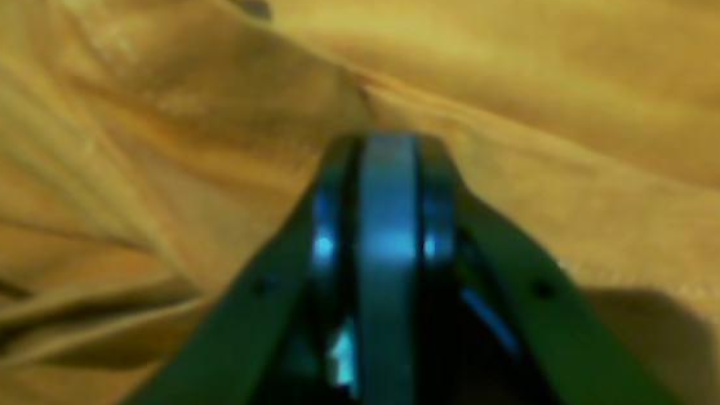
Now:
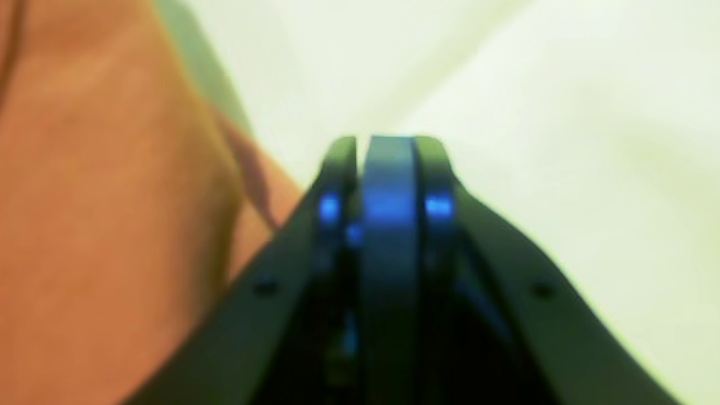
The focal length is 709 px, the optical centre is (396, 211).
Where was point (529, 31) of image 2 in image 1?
out of view
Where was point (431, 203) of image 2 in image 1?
on the gripper
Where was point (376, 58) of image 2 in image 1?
out of view
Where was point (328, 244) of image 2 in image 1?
on the gripper
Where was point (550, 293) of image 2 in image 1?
on the gripper
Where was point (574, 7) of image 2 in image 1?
out of view
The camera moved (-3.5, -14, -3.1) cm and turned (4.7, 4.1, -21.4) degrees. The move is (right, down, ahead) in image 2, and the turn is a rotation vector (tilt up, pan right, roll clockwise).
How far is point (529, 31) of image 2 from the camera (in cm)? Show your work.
In image 1: out of view, so can't triangulate
Depth ≈ 14.7 cm
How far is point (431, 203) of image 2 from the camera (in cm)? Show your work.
In image 1: it moves with the camera, so can't triangulate
Depth ≈ 9.5 cm
